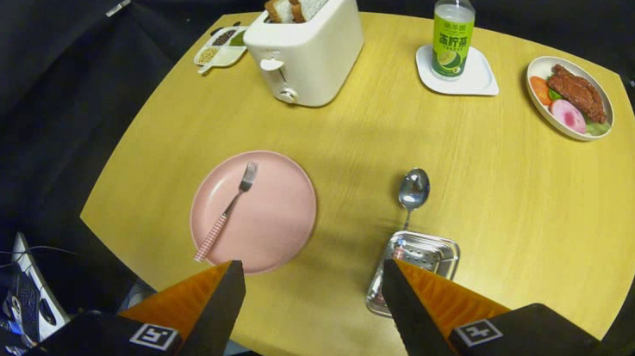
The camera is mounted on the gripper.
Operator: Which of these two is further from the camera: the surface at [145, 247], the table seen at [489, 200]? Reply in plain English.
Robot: Of the surface at [145, 247] and the table seen at [489, 200], the more distant from the viewpoint is the surface at [145, 247].
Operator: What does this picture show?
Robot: A robot gripper's two fingers reach over a yellowish wooden table set with a toaster, a plate with a fork, a spoon, a metal tray, a bottle and a dish of food.
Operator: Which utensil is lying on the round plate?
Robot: Fork
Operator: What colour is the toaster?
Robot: The toaster is white.
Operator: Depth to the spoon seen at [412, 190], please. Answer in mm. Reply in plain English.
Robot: The camera depth at the spoon seen at [412, 190] is 335 millimeters.
